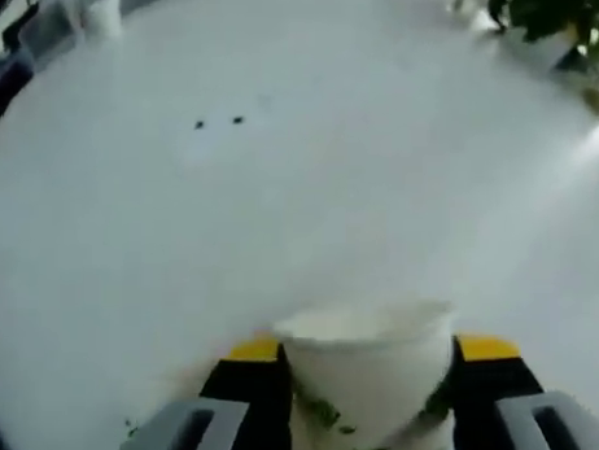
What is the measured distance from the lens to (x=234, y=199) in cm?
18.8

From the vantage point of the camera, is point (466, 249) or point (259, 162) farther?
point (259, 162)

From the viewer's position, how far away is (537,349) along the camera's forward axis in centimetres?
12.7

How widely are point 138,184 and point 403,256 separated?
209mm

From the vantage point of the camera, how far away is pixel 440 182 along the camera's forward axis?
192mm

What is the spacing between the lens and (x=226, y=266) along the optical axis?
167 mm

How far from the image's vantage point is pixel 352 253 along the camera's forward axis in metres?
0.169

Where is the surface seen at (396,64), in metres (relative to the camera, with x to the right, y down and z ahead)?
(0.104, -0.191, 0.272)

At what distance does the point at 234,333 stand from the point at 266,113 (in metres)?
0.176

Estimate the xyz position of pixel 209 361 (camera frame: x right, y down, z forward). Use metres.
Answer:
(-0.056, 0.077, 0.141)

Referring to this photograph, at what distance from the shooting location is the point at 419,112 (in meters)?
0.231

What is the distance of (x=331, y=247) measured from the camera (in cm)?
17.1

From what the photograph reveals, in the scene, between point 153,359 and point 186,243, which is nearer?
point 153,359

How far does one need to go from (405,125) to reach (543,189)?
0.157 meters

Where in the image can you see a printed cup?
(367, 401)

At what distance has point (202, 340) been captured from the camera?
147 millimetres

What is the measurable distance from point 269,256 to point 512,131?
0.934 ft

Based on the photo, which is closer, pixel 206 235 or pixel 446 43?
pixel 206 235
